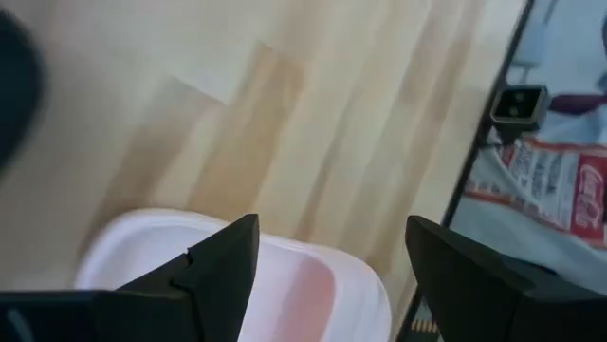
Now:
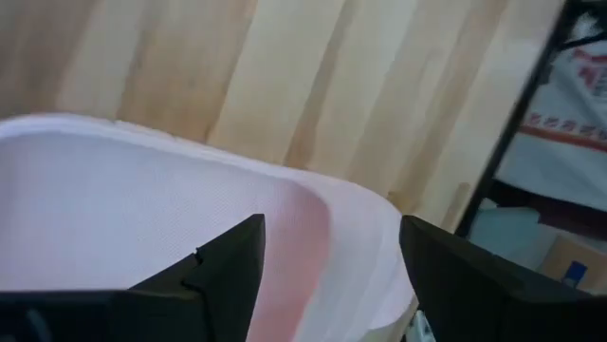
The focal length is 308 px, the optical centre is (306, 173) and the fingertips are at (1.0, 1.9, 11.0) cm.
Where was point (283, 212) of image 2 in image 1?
[294, 276]
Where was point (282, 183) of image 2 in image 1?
[297, 256]
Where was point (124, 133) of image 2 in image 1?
[196, 222]
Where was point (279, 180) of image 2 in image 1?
[295, 252]
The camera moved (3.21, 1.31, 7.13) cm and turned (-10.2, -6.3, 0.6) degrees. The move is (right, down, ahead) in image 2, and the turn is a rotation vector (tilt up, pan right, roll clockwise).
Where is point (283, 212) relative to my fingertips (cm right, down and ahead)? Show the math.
In image 1: (294, 276)
Lens distortion: small
Without the rotation = (294, 276) rotated by (10.2, 6.3, -0.6) degrees = (329, 218)
Parallax in x = 329 − 283 = 46 px
Pixels from centre = 329 − 306 = 23 px
Depth = (focal length × move right − pixels from centre × move ahead) / parallax = (308 × 3.21 − 23 × 7.13) / 46 = (988.68 − 163.99) / 46 = 824.69 / 46 = 17.9 cm
Right of the camera = (x − centre x) × depth / focal length = (283 − 306) × 17.9 / 308 = -1.3 cm
Down from the camera = (y − centre y) × depth / focal length = (212 − 173) × 17.9 / 308 = 2.3 cm
From the fingertips = (right, down, depth) − fingertips = (-1.3, 2.3, 17.9) − (1.0, 1.9, 11.0) = (-2.3, 0.4, 6.9) cm
Between the fingers? no
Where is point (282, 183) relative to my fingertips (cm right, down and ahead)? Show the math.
In image 1: (297, 256)
Lens distortion: small
Without the rotation = (297, 256) rotated by (10.2, 6.3, -0.6) degrees = (331, 199)
Parallax in x = 331 − 282 = 49 px
Pixels from centre = 331 − 306 = 25 px
Depth = (focal length × move right − pixels from centre × move ahead) / parallax = (308 × 3.21 − 25 × 7.13) / 49 = (988.68 − 178.25) / 49 = 810.43 / 49 = 16.5 cm
Right of the camera = (x − centre x) × depth / focal length = (282 − 306) × 16.5 / 308 = -1.3 cm
Down from the camera = (y − centre y) × depth / focal length = (183 − 173) × 16.5 / 308 = 0.5 cm
From the fingertips = (right, down, depth) − fingertips = (-1.3, 0.5, 16.5) − (1.0, 1.9, 11.0) = (-2.3, -1.4, 5.5) cm
Between the fingers? no
